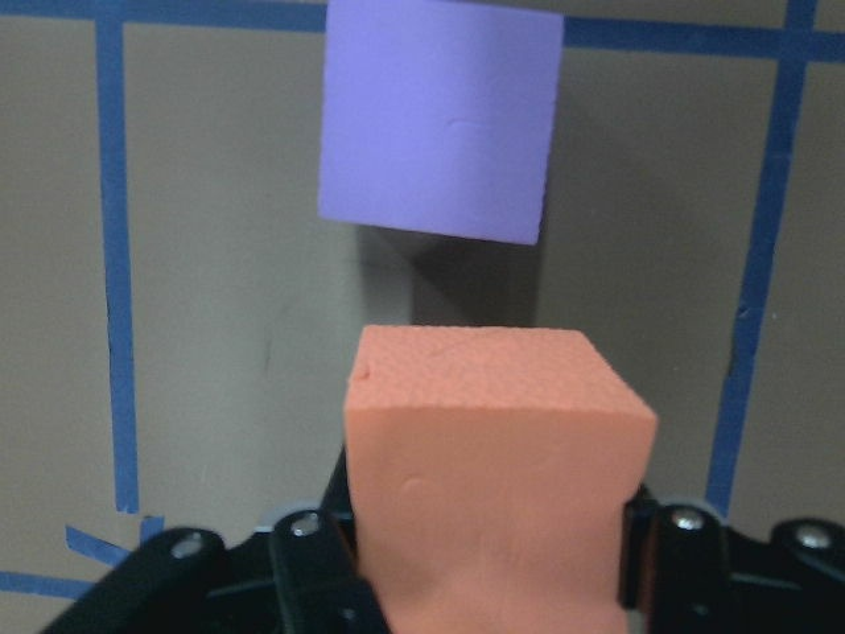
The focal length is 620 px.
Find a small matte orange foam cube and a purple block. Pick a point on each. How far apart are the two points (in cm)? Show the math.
Small matte orange foam cube: pixel (499, 441), depth ≈ 11.4 cm
Purple block: pixel (441, 89), depth ≈ 16.5 cm
Offset across the image ≈ 8.4 cm
Depth offset = 16.5 − 11.4 = 5.1 cm
Straight-line distance = √(offset across the image² + depth offset²) = √(8.4² + 5.1²) = 9.8 cm
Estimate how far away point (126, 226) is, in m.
0.239
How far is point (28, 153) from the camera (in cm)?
23.5
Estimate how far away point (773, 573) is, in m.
0.094
